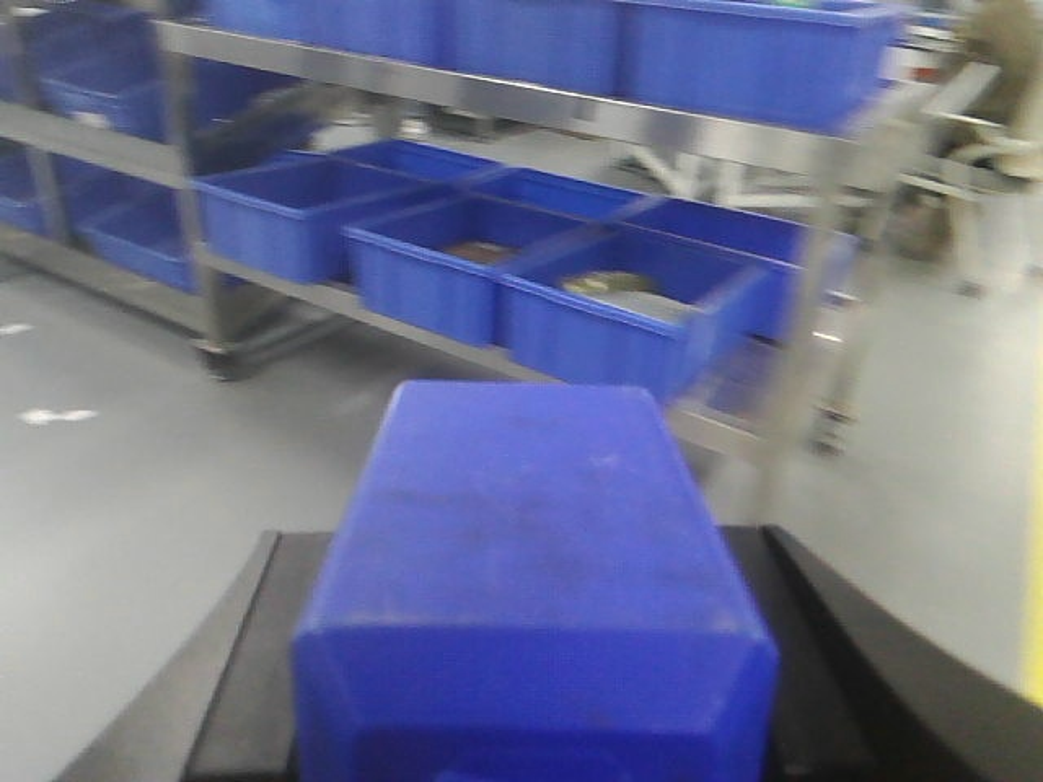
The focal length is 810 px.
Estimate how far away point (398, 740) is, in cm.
6.8
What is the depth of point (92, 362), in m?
2.195
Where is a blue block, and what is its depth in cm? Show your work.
Location: (530, 611)
Opposite edges: (316, 582), (742, 582)
Span in the image = 742 - 316 = 426 px
Physical span ≈ 4.1 cm
Distance = focal length · physical span / span in the image = 810 · 4.1 / 426 = 7.8 cm
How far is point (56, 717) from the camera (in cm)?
122.2
